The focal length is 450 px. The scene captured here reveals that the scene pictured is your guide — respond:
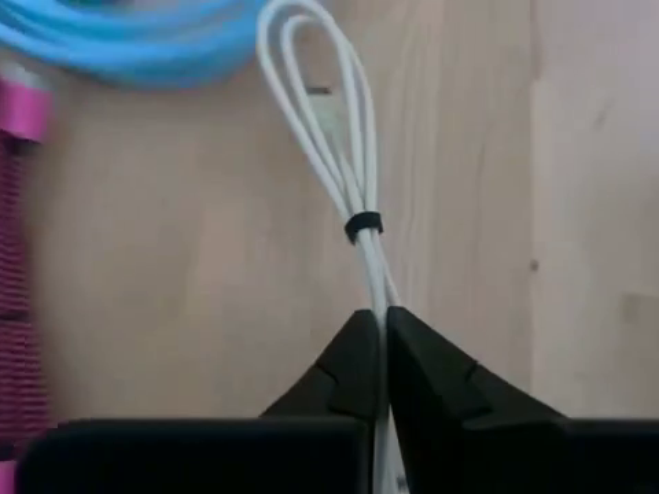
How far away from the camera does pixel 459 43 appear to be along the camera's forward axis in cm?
20.6

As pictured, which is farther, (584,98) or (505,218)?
(584,98)

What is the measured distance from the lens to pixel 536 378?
0.585 ft

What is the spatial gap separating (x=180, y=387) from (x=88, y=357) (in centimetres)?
3.1

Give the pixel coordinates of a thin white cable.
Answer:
(331, 131)

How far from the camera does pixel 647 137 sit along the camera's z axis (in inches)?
8.68

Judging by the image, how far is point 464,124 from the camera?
0.197 m

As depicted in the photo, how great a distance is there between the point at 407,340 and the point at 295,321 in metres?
0.083

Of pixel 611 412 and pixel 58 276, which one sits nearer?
pixel 58 276

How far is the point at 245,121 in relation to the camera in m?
0.174

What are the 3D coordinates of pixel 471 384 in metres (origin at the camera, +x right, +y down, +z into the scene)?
(0.021, 0.021, 0.066)

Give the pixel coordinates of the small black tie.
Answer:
[364, 225]

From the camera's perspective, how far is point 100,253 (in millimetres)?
152

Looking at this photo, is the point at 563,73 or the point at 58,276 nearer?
the point at 58,276

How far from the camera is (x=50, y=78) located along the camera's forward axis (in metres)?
0.160

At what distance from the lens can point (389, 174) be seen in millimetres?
183

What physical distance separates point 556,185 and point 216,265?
154 mm

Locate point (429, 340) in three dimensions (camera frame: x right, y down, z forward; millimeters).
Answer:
(19, 18, 84)

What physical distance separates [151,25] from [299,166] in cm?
7.0
